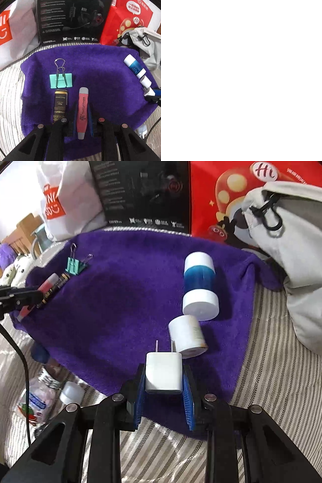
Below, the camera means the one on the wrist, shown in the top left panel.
Question: Not the pixel distance, the real one: how far is the point at (x=103, y=107) from the black box at pixel (x=71, y=21)? Reply in plain English.
Answer: 9.5 inches or so.

Question: What is the Euclidean distance between the point at (x=19, y=75) and the green binder clip at pixel (x=61, y=80)? Reply in plain English.
Answer: Roughly 5.0 inches in a straight line.

Question: Looking at this photo, would you say the green binder clip at pixel (x=61, y=80) is nearer to the camera than the pink pen at pixel (x=82, y=111)?
Answer: no

